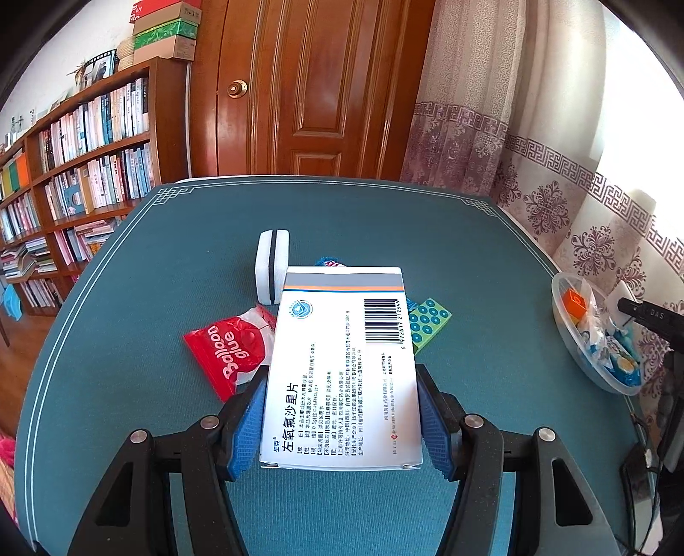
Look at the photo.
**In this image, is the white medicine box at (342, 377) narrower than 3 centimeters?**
no

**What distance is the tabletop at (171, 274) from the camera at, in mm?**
250 millimeters

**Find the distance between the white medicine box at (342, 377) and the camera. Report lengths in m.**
0.104 meters

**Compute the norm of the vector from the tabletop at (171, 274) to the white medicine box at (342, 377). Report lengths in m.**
0.250 meters

